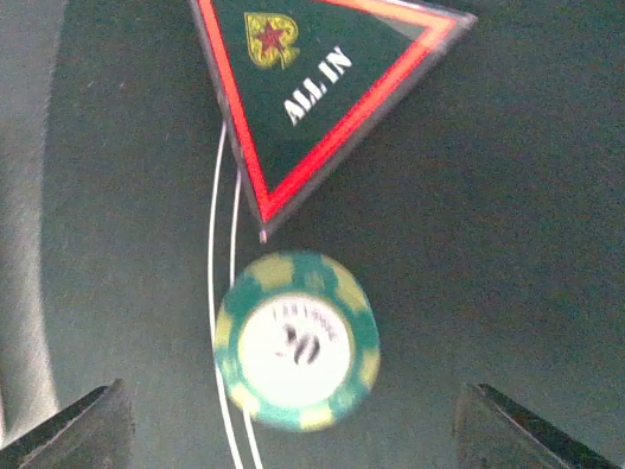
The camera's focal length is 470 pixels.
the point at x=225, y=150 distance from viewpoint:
11 cm
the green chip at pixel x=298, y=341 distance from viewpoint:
11 cm
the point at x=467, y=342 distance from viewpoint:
12 cm
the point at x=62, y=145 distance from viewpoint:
11 cm
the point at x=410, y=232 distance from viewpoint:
12 cm
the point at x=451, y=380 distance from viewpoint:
12 cm
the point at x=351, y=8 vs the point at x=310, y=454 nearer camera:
The point at x=351, y=8
